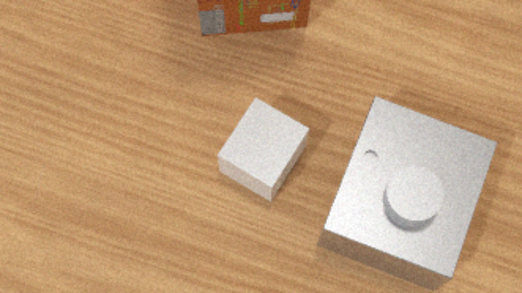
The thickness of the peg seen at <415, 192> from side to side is 1.0 inches.
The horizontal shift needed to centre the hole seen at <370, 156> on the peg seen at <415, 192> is 1.1 inches.
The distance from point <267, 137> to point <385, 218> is 2.7 inches.
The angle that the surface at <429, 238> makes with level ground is 0°.
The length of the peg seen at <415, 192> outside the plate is 0.5 inches.
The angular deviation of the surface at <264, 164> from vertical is 90°.
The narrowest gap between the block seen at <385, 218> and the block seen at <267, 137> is 0.9 inches.
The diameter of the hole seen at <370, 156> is 0.3 inches.
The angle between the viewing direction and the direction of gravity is 18°.
